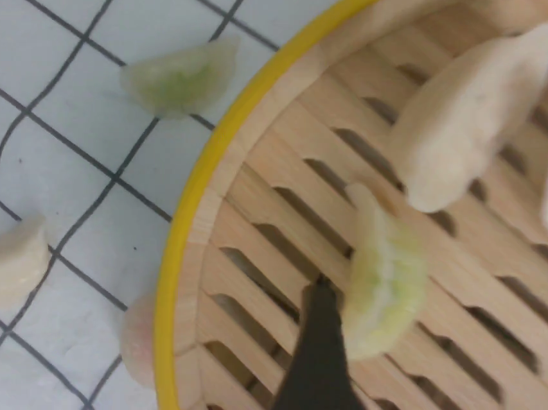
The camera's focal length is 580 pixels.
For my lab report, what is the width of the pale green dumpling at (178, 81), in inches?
1.0
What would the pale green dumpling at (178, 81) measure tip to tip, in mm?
43
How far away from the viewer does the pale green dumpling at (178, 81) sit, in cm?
22.7
